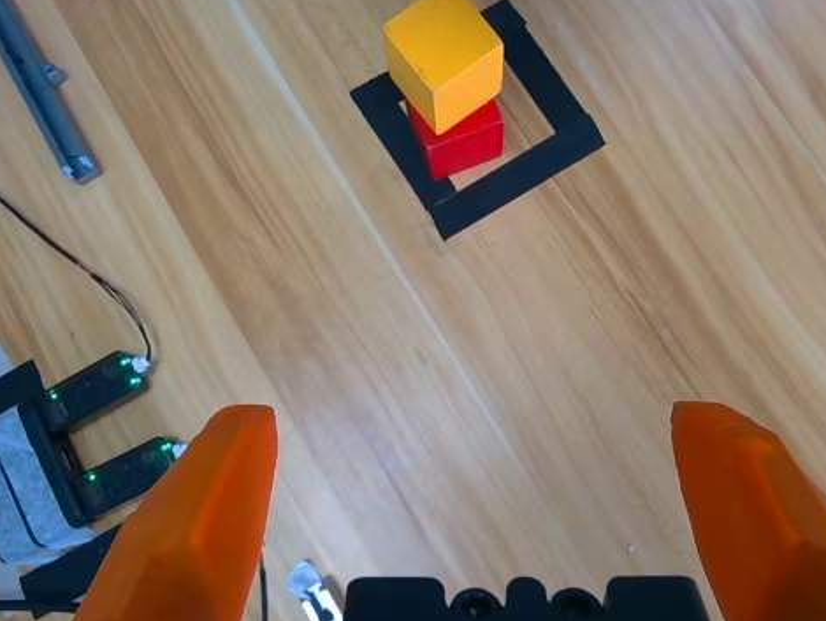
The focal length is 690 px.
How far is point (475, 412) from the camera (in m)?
0.36
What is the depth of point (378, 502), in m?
0.36
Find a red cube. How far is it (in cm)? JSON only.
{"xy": [470, 145], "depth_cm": 34.9}
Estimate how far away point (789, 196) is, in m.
0.36
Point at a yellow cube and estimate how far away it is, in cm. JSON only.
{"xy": [441, 48], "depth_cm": 29.7}
